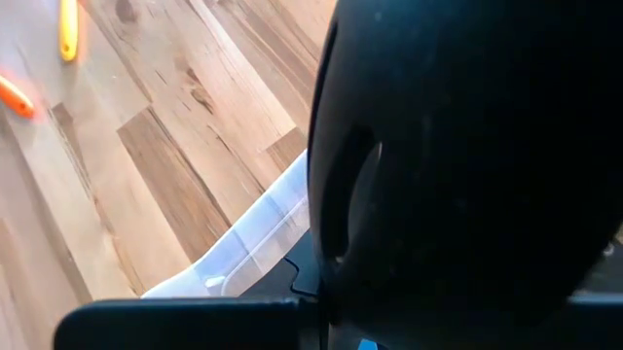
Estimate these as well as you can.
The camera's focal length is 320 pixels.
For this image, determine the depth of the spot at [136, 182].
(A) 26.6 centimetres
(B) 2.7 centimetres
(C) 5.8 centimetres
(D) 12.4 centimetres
A
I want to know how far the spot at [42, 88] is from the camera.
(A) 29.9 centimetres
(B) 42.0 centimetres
A
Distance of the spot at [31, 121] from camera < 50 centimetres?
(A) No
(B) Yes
B
